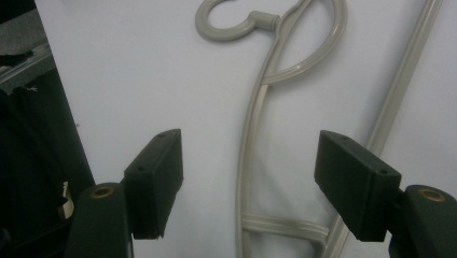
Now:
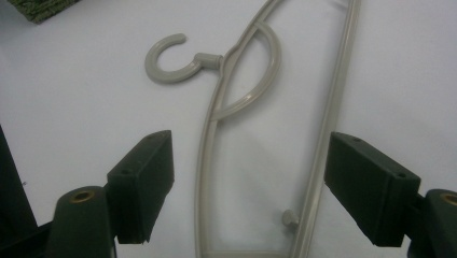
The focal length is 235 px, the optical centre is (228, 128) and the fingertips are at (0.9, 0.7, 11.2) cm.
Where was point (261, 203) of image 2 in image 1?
[303, 175]
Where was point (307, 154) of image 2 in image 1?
[362, 130]
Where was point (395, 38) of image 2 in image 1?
out of view
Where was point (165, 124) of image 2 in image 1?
[212, 84]
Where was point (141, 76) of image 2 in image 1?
[191, 31]
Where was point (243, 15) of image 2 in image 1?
out of view
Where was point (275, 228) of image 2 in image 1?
[316, 201]
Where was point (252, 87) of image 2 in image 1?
[307, 55]
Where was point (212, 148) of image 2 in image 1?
[260, 113]
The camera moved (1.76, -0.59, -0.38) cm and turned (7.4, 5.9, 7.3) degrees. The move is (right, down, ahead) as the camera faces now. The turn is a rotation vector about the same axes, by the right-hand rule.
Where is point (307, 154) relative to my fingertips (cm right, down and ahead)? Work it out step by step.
Same point in image 1: (362, 130)
Lens distortion: small
Corrected for the turn = (362, 130) rotated by (-7.4, -5.9, -7.3) degrees = (333, 145)
Disparity in x = 333 - 307 = 26 px
Pixels from centre = 333 - 228 = 105 px
Depth = (focal length * move right - pixels from centre * move ahead) / disparity = (235 * 1.76 - 105 * (-0.38)) / 26 = (413.6 - (-39.9)) / 26 = 453.5 / 26 = 17.4 cm
Right of the camera = (x - centre x) * depth / focal length = (307 - 228) * 17.4 / 235 = 5.8 cm
Down from the camera = (y - centre y) * depth / focal length = (154 - 128) * 17.4 / 235 = 1.9 cm
From the fingertips = (right, down, depth) - fingertips = (5.8, 1.9, 17.4) - (0.9, 0.7, 11.2) = (4.9, 1.2, 6.2) cm
Between the fingers? no
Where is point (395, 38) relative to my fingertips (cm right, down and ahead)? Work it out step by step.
Same point in image 1: out of view, so can't triangulate
Estimated depth: about 21.6 cm
Right of the camera: about 15.5 cm
Down from the camera: about -8.5 cm
From the fingertips = (right, down, depth) - fingertips = (15.5, -8.5, 21.6) - (0.9, 0.7, 11.2) = (14.6, -9.2, 10.4) cm
Between the fingers? no
